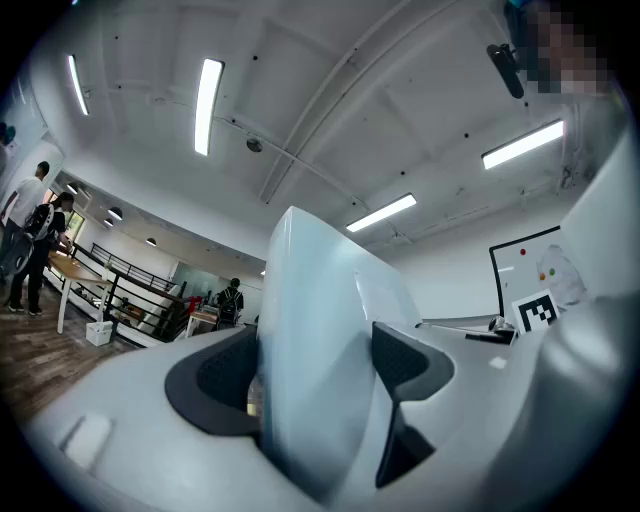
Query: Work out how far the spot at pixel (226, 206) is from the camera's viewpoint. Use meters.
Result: It's about 2.82 m away.
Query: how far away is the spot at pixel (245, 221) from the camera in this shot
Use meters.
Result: Depth: 3.00 m.
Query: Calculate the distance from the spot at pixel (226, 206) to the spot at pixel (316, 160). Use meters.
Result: Somewhere around 2.04 m.
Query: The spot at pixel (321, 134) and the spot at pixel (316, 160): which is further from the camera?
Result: The spot at pixel (316, 160) is further away.
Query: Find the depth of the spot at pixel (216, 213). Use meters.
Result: It's about 2.67 m away.
